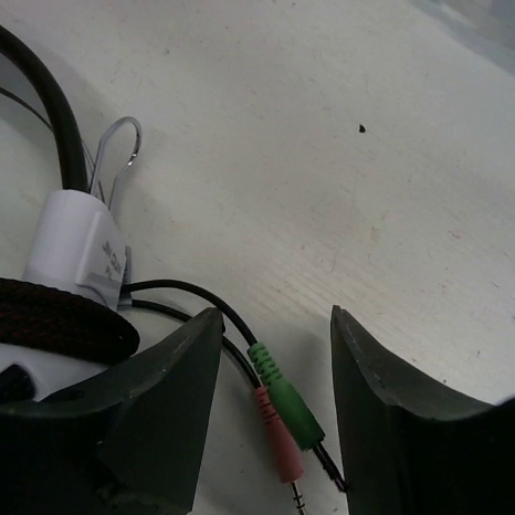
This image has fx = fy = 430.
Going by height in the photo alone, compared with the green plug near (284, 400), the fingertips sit higher.
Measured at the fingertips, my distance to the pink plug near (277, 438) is 0.04 meters.
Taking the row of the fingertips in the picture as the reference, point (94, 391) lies below it.
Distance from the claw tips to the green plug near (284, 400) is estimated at 0.03 meters.
